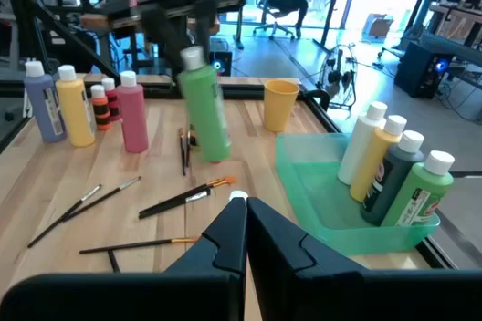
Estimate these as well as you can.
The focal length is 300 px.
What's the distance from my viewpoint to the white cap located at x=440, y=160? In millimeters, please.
369 millimeters

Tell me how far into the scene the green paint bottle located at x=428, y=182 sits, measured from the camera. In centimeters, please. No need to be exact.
37 centimeters

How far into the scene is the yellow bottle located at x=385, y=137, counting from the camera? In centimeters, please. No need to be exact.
46 centimeters

